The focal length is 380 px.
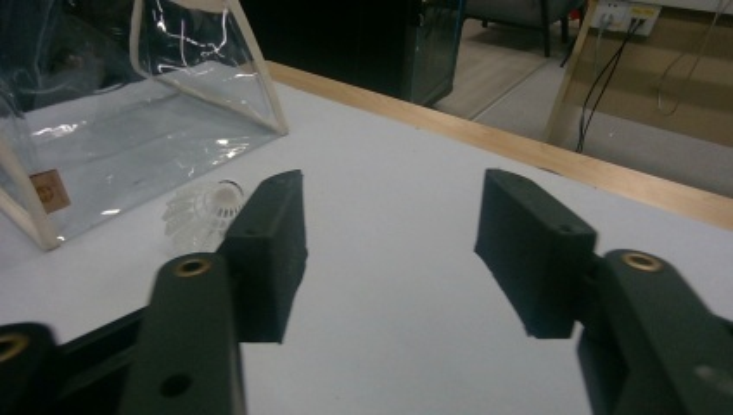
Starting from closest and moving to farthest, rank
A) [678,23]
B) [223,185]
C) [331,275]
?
[331,275] → [223,185] → [678,23]

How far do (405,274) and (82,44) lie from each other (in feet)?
1.418

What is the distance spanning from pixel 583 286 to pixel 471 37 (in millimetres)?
3675

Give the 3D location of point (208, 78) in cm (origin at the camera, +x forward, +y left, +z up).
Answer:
(47.1, 19.8, 16.2)

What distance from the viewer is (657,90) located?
1192 mm

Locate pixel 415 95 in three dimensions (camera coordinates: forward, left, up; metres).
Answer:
(1.821, -0.242, 0.539)

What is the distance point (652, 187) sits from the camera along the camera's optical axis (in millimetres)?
396

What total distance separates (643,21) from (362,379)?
1401 millimetres

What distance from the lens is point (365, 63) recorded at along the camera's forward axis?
5.013ft

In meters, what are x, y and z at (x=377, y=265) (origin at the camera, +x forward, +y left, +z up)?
(0.285, -0.009, -0.044)

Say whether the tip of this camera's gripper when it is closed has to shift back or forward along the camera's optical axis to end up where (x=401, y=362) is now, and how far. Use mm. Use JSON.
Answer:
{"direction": "forward", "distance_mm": 113}

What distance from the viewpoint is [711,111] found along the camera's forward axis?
114.4cm

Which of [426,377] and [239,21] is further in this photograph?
[239,21]

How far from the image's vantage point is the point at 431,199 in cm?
34.9

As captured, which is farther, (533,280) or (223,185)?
(223,185)

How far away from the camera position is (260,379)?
0.707 feet

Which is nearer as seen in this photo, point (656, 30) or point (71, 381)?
point (71, 381)

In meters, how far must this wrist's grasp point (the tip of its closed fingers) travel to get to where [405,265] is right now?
0.178

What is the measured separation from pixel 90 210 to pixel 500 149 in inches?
16.92

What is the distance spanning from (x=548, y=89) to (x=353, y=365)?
264.2 centimetres

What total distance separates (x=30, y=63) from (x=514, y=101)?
2290mm

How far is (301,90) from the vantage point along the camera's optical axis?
536 mm

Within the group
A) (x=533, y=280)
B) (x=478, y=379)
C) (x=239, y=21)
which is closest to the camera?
(x=533, y=280)

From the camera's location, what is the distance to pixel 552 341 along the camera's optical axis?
237 mm

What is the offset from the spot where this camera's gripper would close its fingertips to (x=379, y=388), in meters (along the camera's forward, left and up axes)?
(0.100, 0.001, -0.096)

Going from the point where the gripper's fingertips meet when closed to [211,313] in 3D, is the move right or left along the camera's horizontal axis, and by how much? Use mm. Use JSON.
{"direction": "left", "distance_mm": 34}

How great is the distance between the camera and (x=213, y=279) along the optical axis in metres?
0.069
